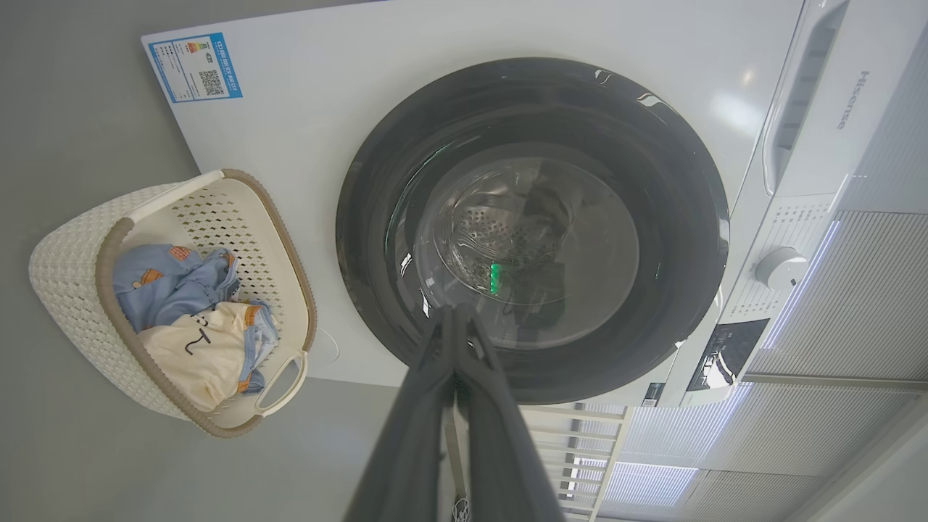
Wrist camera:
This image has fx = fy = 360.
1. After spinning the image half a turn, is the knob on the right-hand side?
no
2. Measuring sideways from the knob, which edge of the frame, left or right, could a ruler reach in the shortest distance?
right
